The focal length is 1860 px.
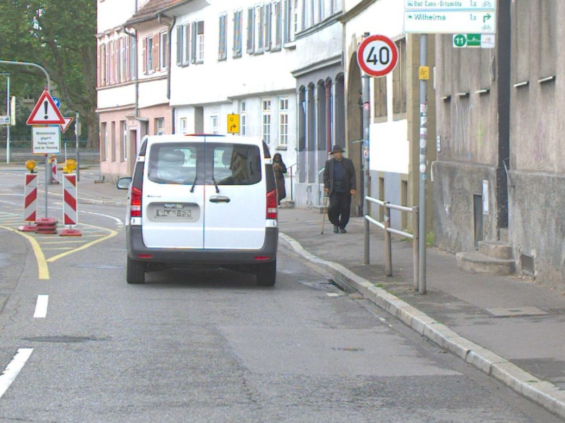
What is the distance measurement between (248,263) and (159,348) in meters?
6.42

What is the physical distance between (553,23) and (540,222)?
2424 mm

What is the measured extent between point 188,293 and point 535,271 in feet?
13.6

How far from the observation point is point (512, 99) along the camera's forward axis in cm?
2404

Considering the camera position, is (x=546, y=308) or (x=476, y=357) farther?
(x=546, y=308)

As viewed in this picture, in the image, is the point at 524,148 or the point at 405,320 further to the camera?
the point at 524,148

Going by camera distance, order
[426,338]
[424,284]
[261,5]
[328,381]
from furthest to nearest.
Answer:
[261,5] → [424,284] → [426,338] → [328,381]

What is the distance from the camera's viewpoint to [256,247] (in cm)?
2200

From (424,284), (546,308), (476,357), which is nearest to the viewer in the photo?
(476,357)

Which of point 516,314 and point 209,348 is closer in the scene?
point 209,348

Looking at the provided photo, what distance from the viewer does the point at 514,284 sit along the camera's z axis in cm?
2202

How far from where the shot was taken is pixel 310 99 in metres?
58.1

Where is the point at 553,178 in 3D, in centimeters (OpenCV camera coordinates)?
(306, -37, 2124)

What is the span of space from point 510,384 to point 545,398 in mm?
1095

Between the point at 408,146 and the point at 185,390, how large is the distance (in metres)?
22.5

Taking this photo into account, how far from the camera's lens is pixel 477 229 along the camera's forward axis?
87.5 feet

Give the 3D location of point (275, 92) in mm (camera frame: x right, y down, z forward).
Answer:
(-222, -3858, 60610)

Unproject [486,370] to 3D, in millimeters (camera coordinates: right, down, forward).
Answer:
(1576, 1223, 14523)

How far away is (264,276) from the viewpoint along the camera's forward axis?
2267cm

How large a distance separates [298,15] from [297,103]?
2.90m

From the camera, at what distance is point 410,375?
46.0 feet

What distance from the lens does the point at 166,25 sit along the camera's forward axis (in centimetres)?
7547

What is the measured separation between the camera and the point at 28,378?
13.1 metres
